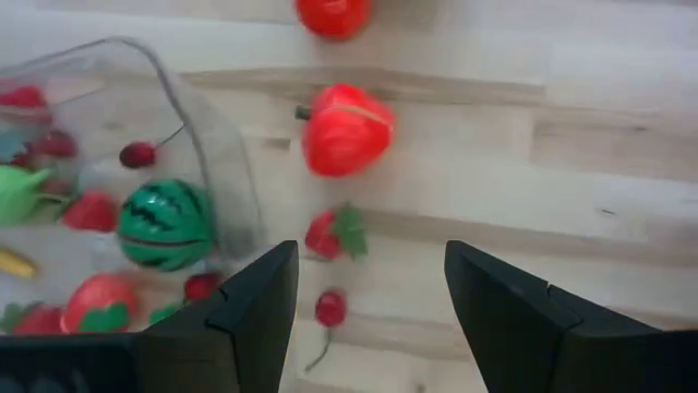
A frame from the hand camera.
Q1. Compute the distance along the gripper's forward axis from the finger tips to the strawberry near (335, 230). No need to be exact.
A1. approx. 0.12m

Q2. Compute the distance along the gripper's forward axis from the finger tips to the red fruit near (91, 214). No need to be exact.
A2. approx. 0.14m

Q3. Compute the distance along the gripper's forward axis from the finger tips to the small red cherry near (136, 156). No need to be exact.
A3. approx. 0.16m

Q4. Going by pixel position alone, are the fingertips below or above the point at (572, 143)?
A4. below

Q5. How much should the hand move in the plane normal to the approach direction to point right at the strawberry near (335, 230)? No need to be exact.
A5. left by 0.02m; down by 0.05m

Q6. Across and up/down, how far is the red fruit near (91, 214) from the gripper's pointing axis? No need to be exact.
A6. left by 0.20m; down by 0.05m

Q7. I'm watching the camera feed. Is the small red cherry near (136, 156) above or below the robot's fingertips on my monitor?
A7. above

